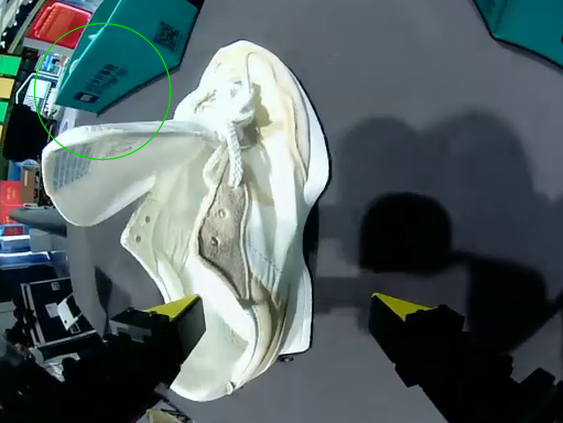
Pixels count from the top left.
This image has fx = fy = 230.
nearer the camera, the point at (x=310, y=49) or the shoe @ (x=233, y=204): The shoe @ (x=233, y=204)
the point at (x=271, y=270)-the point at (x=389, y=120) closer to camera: The point at (x=271, y=270)
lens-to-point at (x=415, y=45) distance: 14.6 cm
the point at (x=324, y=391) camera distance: 18.7 cm
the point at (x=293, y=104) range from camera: 15.2 cm
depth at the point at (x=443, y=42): 13.3 cm
